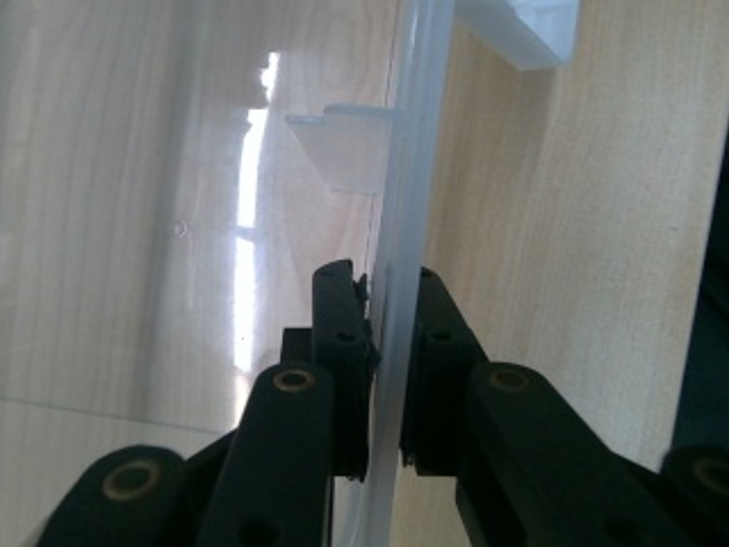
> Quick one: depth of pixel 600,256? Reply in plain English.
Pixel 600,256 has a depth from the camera of 17.5 centimetres.
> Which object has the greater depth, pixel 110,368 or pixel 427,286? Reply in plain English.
Of pixel 110,368 and pixel 427,286, the one farther from the camera is pixel 110,368.
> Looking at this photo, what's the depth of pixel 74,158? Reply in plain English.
The distance from the camera to pixel 74,158 comes out to 17.2 centimetres.
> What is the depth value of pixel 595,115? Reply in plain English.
In camera coordinates, pixel 595,115 has a depth of 17.2 centimetres.
